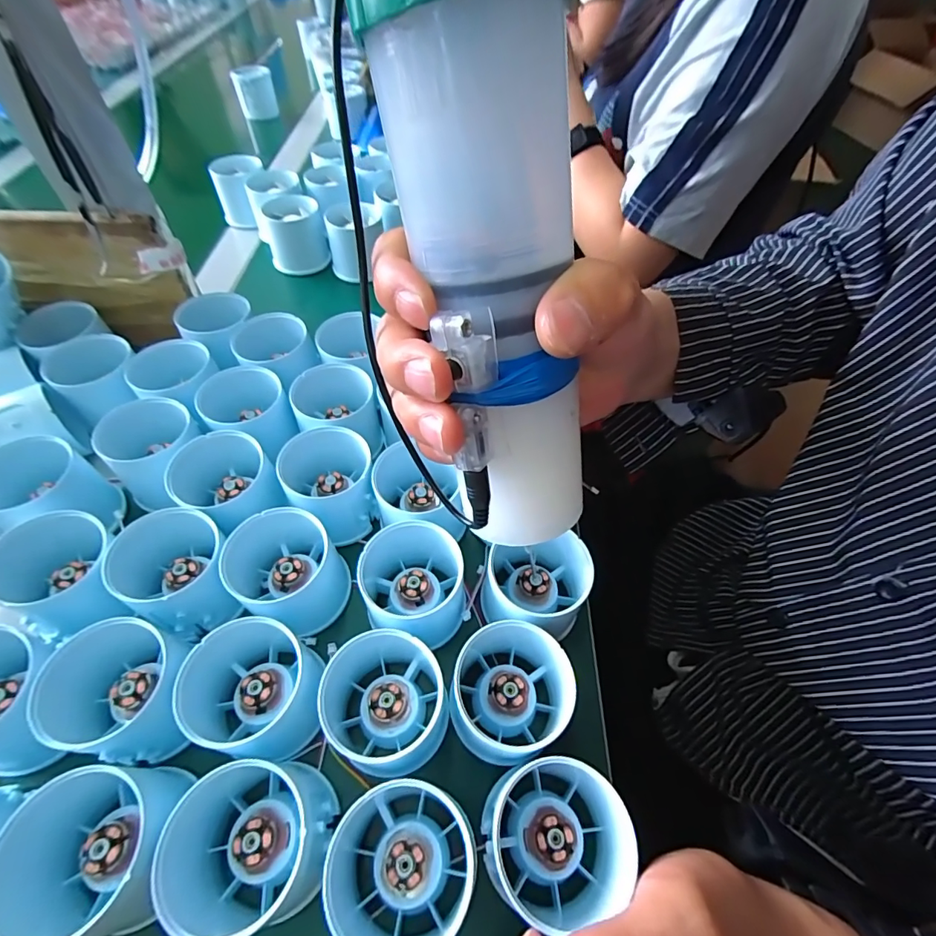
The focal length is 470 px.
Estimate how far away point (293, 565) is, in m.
0.23
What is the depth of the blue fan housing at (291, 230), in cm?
45.0
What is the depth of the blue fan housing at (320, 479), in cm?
28.1
